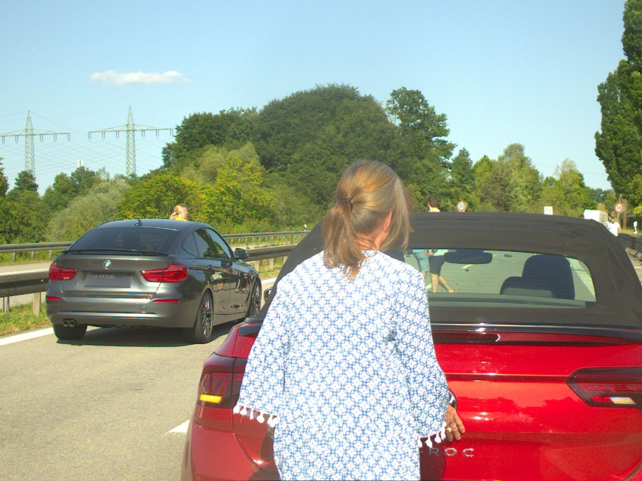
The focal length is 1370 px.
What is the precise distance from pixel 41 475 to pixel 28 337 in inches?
349

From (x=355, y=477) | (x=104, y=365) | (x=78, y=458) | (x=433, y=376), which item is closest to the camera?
(x=355, y=477)

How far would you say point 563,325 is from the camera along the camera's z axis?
171 inches

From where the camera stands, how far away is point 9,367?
13.5m

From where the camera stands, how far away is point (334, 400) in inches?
140

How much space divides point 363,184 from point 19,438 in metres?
6.23

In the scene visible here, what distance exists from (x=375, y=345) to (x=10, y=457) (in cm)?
552

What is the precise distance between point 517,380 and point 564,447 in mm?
233

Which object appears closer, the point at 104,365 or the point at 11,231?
the point at 104,365

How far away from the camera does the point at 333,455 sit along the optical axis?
3532 millimetres

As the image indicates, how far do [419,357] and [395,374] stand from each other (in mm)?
77

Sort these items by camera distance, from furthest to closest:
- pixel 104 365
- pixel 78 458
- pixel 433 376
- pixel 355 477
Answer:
pixel 104 365 → pixel 78 458 → pixel 433 376 → pixel 355 477

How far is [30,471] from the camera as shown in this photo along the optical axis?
8.16m

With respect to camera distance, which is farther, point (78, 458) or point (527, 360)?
point (78, 458)

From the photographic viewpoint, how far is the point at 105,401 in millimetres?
11198

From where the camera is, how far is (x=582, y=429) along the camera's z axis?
13.2 ft

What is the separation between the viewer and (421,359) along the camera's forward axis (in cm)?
404

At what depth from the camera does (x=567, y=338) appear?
413 centimetres

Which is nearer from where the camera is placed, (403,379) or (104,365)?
(403,379)

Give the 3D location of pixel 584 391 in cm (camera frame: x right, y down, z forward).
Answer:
(75, 43, 394)

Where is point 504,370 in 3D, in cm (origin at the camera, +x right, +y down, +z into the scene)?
(54, 38, 406)

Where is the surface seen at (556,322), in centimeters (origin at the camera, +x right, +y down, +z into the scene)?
(73, 25, 424)

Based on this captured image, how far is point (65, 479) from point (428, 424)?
463cm
